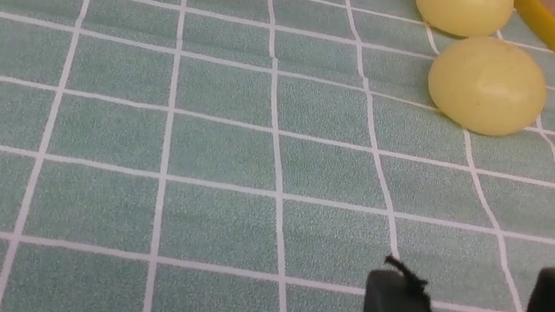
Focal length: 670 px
How far does the camera sit from pixel (x=459, y=173)?
Around 32.0 centimetres
what is distance between pixel (x=459, y=173) and pixel (x=523, y=32)
Around 15.9 centimetres
Is pixel (x=76, y=123) nearer than 10 centimetres to the camera or not?
No
closest to cam between pixel (x=523, y=32) and pixel (x=384, y=253)?
Pixel (x=384, y=253)
How much more depth does pixel (x=199, y=77) have than pixel (x=326, y=292)?
Around 5.9 centimetres
How far is pixel (x=303, y=245) to pixel (x=326, y=292)?
Around 2.1 centimetres
depth of pixel (x=303, y=245)
Around 26.1 centimetres
